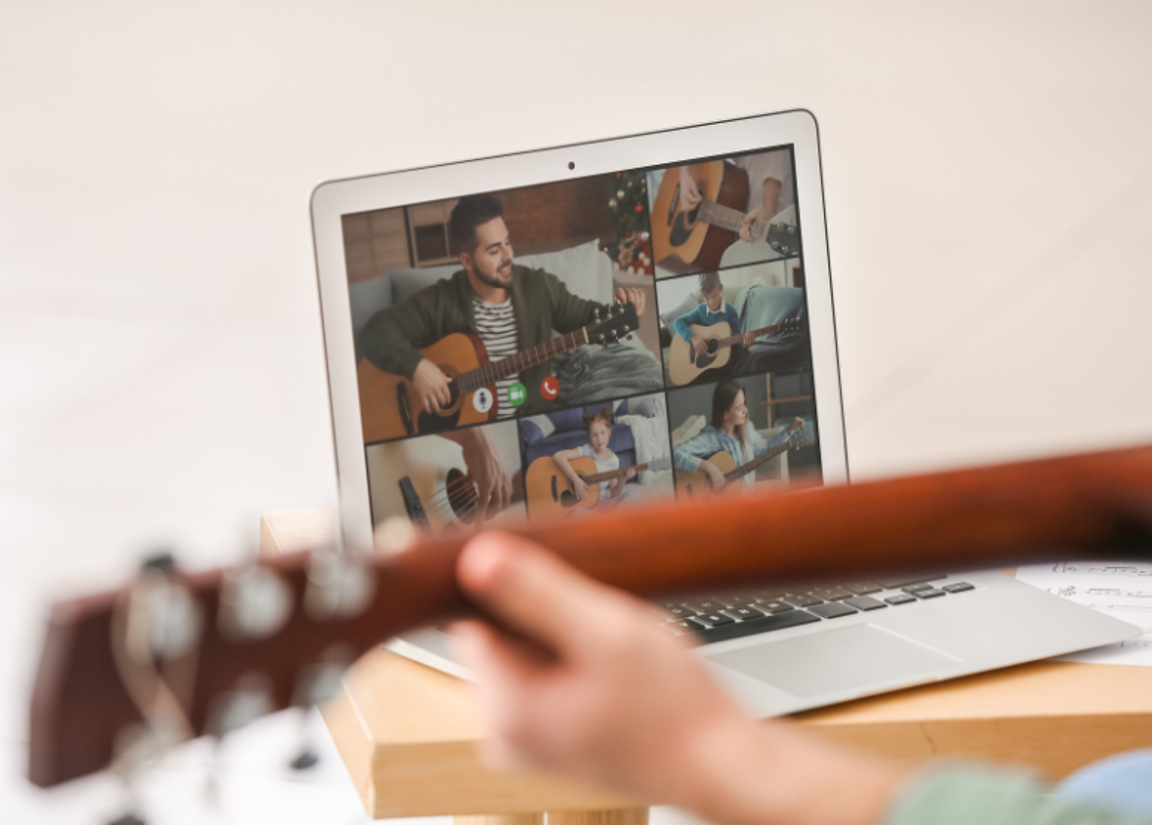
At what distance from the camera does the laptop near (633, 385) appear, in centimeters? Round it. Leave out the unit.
73
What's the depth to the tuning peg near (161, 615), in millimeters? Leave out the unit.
407
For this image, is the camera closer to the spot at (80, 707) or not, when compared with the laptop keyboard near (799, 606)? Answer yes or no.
Yes
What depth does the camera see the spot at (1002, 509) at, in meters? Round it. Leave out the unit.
0.47
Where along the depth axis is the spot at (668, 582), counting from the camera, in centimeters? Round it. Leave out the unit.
45
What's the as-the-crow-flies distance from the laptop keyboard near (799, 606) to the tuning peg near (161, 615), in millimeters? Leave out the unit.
340
